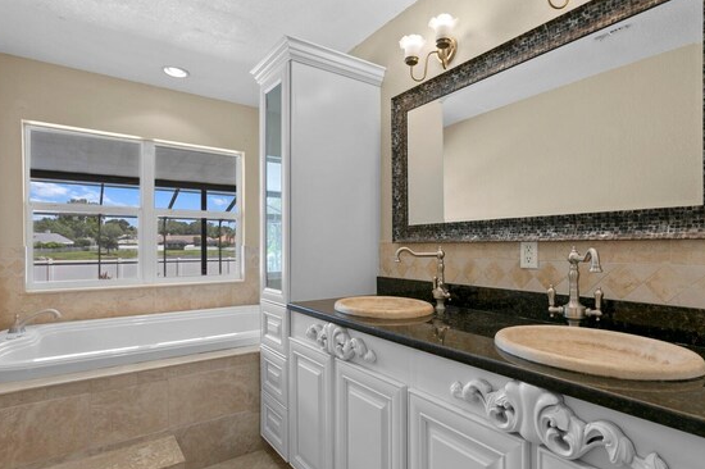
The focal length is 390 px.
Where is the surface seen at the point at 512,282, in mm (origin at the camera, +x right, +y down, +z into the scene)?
(681, 205, 1614)

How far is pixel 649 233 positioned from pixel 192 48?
9.52ft

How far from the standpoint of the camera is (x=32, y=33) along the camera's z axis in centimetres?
266

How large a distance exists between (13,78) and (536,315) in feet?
12.4

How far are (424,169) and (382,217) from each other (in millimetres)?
436

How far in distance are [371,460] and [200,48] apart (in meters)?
2.77

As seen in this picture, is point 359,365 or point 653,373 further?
point 359,365

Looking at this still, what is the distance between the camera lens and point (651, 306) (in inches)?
46.3

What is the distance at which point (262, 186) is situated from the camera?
242 centimetres

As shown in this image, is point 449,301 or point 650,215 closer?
point 650,215

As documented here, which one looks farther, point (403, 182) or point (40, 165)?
point (40, 165)

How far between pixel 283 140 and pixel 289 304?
88 cm

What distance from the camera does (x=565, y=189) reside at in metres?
1.46

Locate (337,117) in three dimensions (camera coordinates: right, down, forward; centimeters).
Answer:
(-8, -67, 226)

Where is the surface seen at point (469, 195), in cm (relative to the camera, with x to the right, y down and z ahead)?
(56, -19, 183)

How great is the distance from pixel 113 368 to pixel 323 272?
1204 millimetres

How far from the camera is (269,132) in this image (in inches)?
92.6

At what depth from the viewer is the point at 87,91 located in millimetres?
3227

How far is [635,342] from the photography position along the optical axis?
102cm

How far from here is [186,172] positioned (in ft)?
12.5

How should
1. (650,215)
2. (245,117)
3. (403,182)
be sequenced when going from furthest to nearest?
(245,117) > (403,182) > (650,215)

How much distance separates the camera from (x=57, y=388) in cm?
194

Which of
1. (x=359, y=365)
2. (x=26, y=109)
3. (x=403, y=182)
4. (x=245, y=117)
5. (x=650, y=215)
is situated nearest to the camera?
(x=650, y=215)
